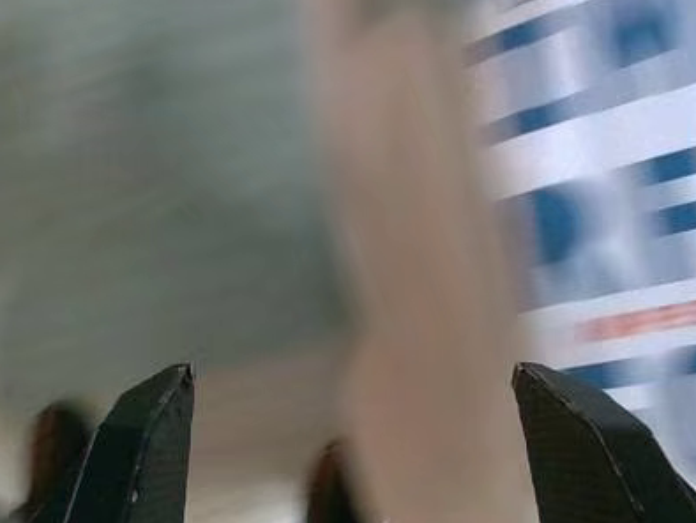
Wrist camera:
Guess how far the spot at (x=11, y=237) is from the lens.
A. 56.1 inches
B. 28.6 inches
C. 14.6 inches
D. 7.5 inches
Answer: B
Guess how far the spot at (x=571, y=444) is from the lens.
A. 3.6 inches
B. 2.5 inches
C. 5.2 inches
D. 7.5 inches
Answer: A
Guess how far the spot at (x=55, y=108) is from the lens.
A. 29.6 inches
B. 16.7 inches
C. 52.6 inches
Answer: A
